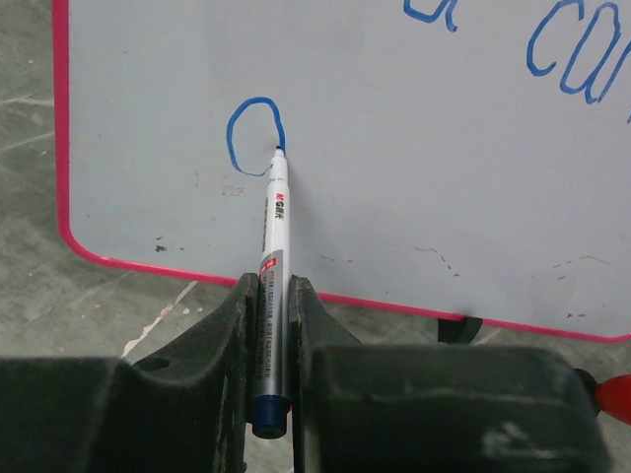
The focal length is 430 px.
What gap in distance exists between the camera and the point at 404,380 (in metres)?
0.033

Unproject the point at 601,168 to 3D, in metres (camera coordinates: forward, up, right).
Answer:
(0.237, 0.037, 0.155)

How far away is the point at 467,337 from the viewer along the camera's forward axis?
0.304m

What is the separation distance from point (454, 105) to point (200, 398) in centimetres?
18.3

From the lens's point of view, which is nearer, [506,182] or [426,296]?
[506,182]

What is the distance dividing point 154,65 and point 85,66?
0.028 meters

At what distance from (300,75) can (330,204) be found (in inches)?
2.81

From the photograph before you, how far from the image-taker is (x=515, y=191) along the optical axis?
0.789 ft

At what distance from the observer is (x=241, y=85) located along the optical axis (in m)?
0.185

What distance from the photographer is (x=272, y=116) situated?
0.643 ft

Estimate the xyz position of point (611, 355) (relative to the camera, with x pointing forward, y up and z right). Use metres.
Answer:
(0.386, -0.104, 0.259)

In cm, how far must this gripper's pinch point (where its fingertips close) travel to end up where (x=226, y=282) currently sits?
11.8

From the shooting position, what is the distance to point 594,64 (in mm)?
198

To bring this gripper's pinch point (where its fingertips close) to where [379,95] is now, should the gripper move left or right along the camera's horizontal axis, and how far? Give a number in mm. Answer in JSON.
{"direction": "right", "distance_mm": 42}

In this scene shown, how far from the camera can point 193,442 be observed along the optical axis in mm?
61

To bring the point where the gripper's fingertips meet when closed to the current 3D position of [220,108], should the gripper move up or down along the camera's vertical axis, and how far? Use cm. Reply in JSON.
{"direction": "up", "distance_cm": 7.5}

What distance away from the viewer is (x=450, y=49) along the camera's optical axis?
0.611ft

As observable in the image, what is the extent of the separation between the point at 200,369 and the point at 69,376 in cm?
4.0

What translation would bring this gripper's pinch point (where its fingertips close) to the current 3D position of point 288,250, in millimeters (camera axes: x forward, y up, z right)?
(1, 13, 3)

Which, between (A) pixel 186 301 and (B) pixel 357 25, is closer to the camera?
(B) pixel 357 25

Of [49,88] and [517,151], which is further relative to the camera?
[49,88]

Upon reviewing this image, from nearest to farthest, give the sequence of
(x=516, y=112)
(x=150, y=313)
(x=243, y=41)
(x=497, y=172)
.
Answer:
(x=243, y=41) → (x=516, y=112) → (x=497, y=172) → (x=150, y=313)

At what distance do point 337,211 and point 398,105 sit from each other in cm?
6.4

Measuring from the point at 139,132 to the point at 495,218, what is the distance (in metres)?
0.197

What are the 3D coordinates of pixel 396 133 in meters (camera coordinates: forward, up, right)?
(0.209, 0.050, 0.039)

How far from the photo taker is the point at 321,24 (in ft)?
0.568

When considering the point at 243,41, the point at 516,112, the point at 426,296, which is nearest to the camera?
the point at 243,41
